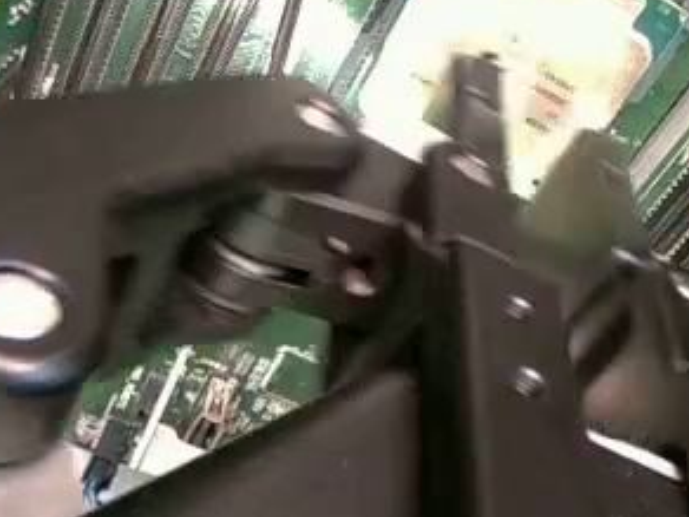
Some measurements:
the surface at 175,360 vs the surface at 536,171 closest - The surface at 536,171
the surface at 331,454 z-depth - 7.8 centimeters
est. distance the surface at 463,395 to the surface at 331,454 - 1.3 centimeters
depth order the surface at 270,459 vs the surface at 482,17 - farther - The surface at 482,17
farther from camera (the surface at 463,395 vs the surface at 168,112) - The surface at 168,112
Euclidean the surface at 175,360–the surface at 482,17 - 11.3 centimeters
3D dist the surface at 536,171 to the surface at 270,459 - 11.7 centimeters
